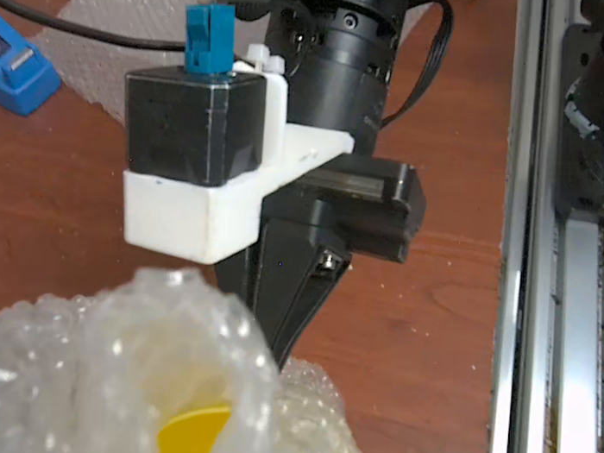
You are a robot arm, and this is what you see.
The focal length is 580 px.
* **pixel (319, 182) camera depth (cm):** 21.5
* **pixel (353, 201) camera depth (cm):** 21.4
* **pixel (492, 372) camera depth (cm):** 39.5
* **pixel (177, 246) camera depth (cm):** 15.5
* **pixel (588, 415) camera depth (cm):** 38.1
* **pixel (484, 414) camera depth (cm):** 37.8
